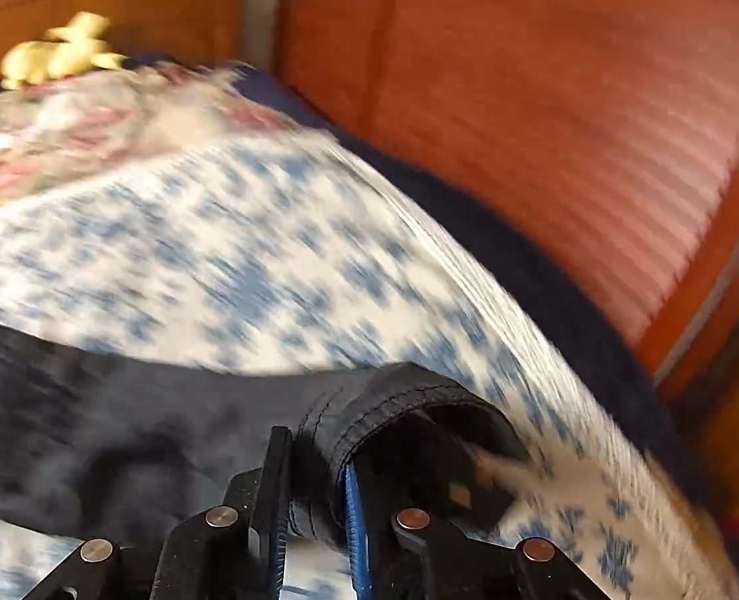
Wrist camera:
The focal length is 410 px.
Identify whichever of point (239, 395) and point (89, 56) lies farther from the camera. Use a full sentence.
Answer: Checking point (239, 395) against point (89, 56), the farther from the camera turns out to be point (89, 56).
Please tell me whether point (600, 491) or point (35, 102) is farther from the camera. Use a full sentence.
Answer: From the camera's viewpoint, the farther of point (600, 491) and point (35, 102) is point (35, 102).
Which lies at the greater depth: point (516, 133) or point (470, 302)? Use a full sentence.
Answer: Of point (516, 133) and point (470, 302), the one farther from the camera is point (516, 133).
How far would I have to move to get from point (516, 133) to point (239, 395) in a straight line? Use a full sentence.
Answer: Taking depth into account, point (516, 133) and point (239, 395) are 17.9 in apart.
Would you say point (442, 288) sits under 5.5 in away from the camera? Answer yes or no.
Answer: No.
How much distance lies between point (89, 56) and point (35, 102), point to point? Use a full sentence.
Answer: Taking depth into account, point (89, 56) and point (35, 102) are 10.7 in apart.
